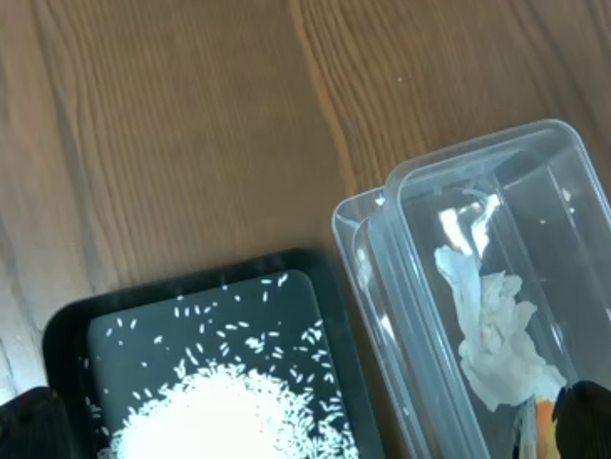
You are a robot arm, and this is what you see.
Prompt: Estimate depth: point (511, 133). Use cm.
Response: 34.4 centimetres

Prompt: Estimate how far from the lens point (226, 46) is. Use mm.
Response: 427 millimetres

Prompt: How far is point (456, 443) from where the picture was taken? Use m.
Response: 0.378 metres

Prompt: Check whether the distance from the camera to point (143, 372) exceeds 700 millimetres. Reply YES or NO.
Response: NO

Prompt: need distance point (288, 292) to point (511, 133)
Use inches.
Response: 7.3 inches

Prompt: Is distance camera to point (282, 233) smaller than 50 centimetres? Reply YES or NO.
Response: YES

